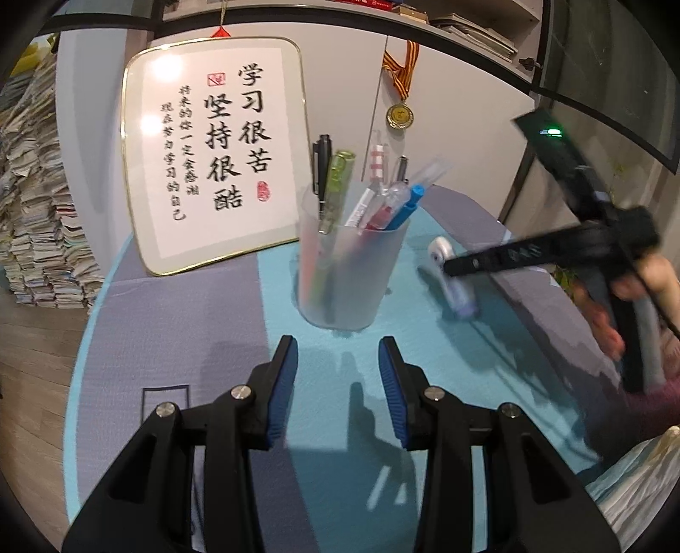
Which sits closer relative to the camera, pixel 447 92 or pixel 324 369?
pixel 324 369

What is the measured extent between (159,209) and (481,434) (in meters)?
0.271

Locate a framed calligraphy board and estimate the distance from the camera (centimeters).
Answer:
[217, 153], 20.5 centimeters

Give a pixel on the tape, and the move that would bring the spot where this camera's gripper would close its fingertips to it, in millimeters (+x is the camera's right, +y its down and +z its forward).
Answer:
(457, 295), offset (106, -19, 91)

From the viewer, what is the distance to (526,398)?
16.4 cm

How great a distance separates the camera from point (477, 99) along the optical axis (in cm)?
49.6

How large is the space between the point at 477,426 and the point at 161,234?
0.864 feet

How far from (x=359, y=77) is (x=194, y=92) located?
406 millimetres

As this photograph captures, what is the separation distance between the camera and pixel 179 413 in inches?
2.56

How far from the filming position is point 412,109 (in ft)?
1.656

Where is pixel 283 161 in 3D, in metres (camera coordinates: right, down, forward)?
(-0.059, -0.118, 0.242)

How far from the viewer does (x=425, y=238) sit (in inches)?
12.54

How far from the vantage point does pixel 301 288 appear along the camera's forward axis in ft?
0.609

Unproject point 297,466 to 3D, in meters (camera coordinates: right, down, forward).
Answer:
(-0.026, 0.110, 0.121)

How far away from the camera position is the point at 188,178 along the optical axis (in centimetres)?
19.7

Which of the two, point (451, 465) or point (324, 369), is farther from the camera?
point (324, 369)

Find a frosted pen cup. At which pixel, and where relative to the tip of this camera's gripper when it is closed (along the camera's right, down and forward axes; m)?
(349, 272), offset (0.005, -0.038, 0.027)

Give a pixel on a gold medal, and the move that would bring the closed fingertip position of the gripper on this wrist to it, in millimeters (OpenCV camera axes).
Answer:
(400, 115), offset (133, -402, 368)

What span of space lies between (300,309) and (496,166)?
0.776m

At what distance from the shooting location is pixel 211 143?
7.85 inches

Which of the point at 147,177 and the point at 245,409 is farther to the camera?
the point at 147,177
